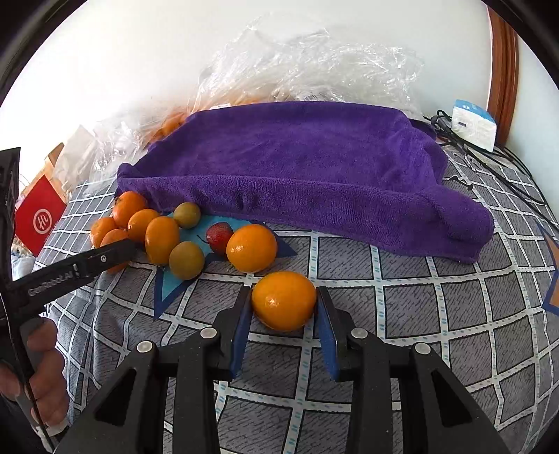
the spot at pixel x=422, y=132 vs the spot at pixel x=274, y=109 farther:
spot at pixel x=274, y=109
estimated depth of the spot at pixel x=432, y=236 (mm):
121
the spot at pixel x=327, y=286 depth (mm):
129
